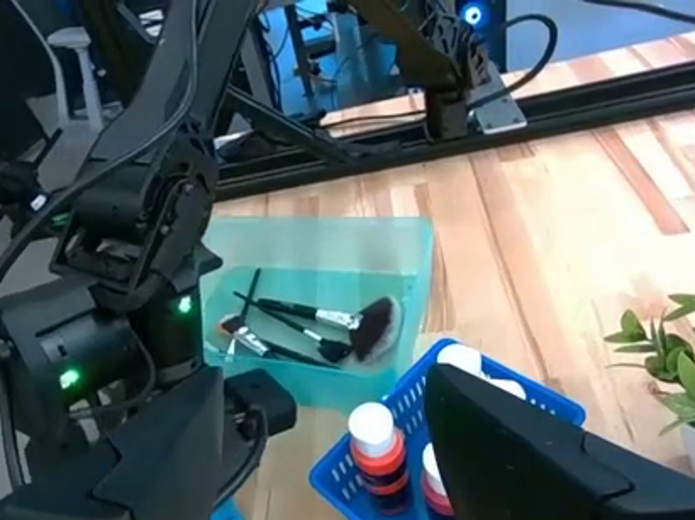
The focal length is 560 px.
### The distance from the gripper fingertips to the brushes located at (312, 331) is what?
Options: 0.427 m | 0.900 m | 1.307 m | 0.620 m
0.427 m

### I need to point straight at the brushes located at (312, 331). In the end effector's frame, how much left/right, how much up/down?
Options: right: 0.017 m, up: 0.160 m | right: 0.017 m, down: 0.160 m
right: 0.017 m, down: 0.160 m

